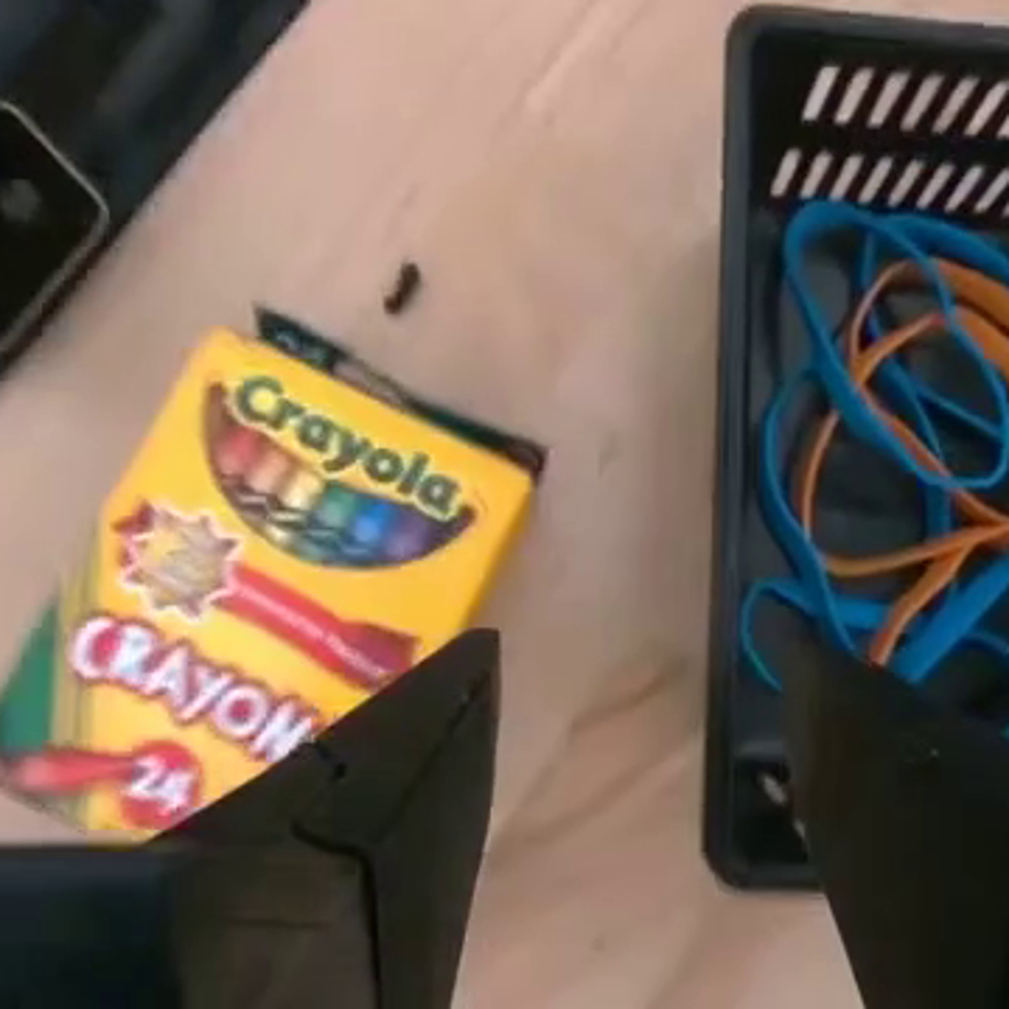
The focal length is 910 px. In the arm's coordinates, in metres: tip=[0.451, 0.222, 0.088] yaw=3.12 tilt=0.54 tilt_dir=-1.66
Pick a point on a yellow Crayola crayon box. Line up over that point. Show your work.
Yellow Crayola crayon box: pixel (256, 606)
Going straight down, the gripper lands at: (606, 668)
Error right in the picture ≈ -0.069 m
Error up in the picture ≈ 0.012 m
Picture right, in the arm's axes = (cos(yaw), sin(yaw)) = (cos(3.12), sin(3.12)) = (-1.000, 0.022)
Picture up, in the arm's axes = (-sin(yaw), cos(yaw)) = (-0.022, -1.000)
Move = error right × picture right + error up × picture up = -0.069 × (-1.000, 0.022) + 0.012 × (-0.022, -1.000) = (0.069, -0.014) m
Target = tip + move = (0.451, 0.222) + (0.069, -0.014) = (0.520, 0.208) m
Distance to move = √(0.069² + (-0.014)²) = 0.070 m
Lined up already (within 0.02 m)? 0.070 ≥ 0.02, so no
